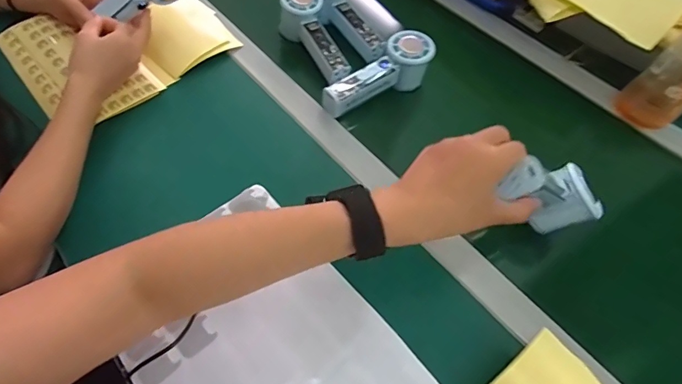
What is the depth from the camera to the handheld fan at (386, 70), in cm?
56.3
